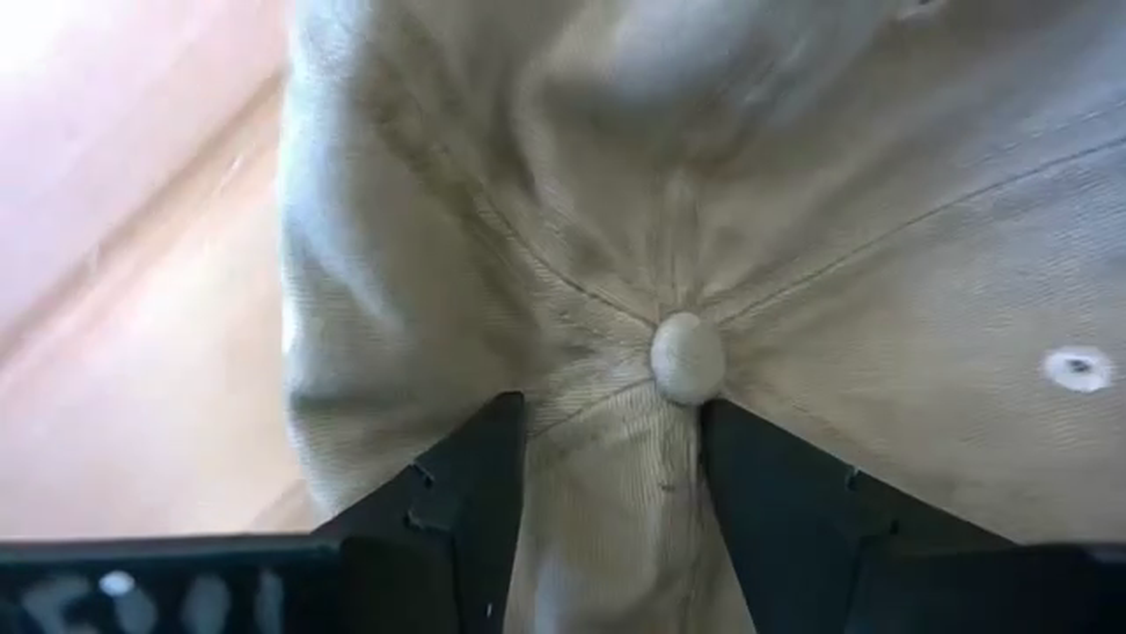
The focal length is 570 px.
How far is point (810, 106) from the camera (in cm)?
11.0
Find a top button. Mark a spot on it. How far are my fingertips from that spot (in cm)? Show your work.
Where the fingertips would meet: at (621, 423), depth ≈ 11.0 cm
Top button: at (687, 358), depth ≈ 10.4 cm
Ahead = object depth − fingertip depth = 10.4 − 11.0 = -0.6 cm
Right of the fingertips ≈ 1.2 cm
Down from the fingertips ≈ -1.3 cm
Distance = √(ahead² + right² + down²) = √((-0.6)² + 1.2² + (-1.3)²) = 1.9 cm
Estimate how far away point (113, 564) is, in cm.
3.4
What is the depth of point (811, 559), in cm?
7.0
